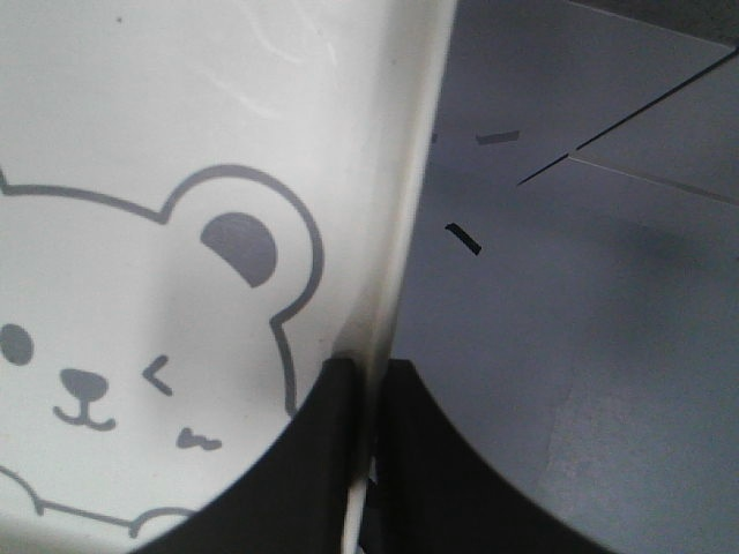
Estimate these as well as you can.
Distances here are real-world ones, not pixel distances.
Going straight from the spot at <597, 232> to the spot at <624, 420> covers 351 millimeters.
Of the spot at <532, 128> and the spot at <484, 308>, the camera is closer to the spot at <532, 128>.
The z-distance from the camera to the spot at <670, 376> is 1059 millimeters.
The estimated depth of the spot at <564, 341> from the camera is 1072 millimeters.
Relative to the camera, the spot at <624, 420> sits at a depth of 1064 millimeters.
